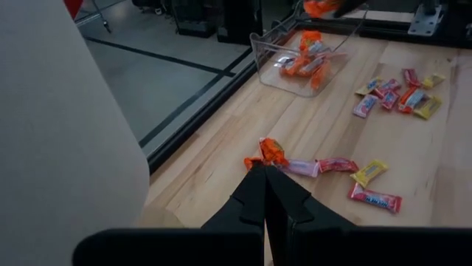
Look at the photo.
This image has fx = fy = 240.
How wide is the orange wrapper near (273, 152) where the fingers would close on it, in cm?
About 4 centimetres
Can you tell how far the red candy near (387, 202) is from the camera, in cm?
About 31 centimetres
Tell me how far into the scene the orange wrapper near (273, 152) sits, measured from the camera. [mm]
About 380 millimetres
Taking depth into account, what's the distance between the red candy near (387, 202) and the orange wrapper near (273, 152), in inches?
About 7 inches
